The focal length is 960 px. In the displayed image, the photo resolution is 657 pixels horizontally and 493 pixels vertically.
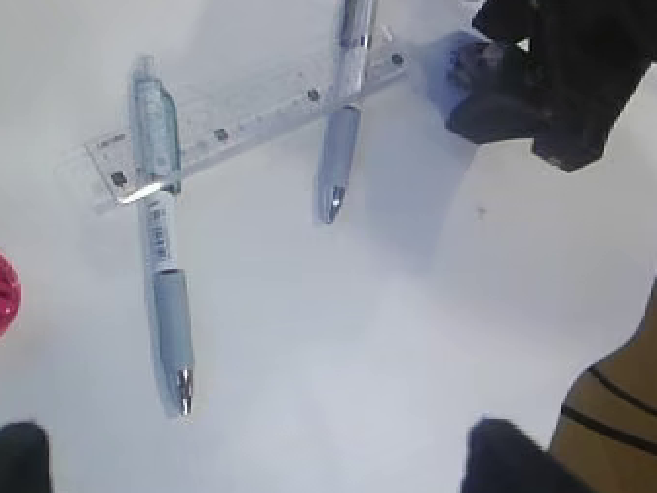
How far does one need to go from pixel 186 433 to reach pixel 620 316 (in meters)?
0.223

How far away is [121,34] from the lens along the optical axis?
396 mm

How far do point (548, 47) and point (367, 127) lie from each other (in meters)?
0.088

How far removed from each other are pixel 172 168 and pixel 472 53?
169mm

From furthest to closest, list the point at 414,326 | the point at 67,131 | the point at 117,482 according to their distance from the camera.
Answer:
the point at 414,326, the point at 67,131, the point at 117,482

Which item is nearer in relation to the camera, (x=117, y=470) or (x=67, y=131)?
(x=117, y=470)

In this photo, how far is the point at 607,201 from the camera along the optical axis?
0.487 meters

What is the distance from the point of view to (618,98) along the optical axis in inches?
15.20

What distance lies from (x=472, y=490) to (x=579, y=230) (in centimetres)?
37.4

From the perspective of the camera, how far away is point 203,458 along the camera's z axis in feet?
1.175

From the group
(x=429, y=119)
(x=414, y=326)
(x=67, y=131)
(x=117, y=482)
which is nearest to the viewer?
(x=117, y=482)

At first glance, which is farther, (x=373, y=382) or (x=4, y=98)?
(x=373, y=382)

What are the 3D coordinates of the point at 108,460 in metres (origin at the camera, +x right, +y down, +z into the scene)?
(-0.080, 0.078, 0.342)

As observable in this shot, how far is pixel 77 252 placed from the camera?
360 mm

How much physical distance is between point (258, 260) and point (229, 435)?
0.073 metres

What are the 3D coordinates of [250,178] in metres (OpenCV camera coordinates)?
(-0.033, -0.029, 0.402)

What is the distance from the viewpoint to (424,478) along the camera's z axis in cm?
39.7

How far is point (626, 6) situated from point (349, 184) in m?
0.130

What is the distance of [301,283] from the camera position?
1.306 feet

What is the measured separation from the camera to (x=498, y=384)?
426mm

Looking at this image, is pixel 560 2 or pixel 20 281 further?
pixel 560 2

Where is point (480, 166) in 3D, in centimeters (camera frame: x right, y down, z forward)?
(7.1, -3.8, 45.8)

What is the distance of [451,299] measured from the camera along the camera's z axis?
0.429 m
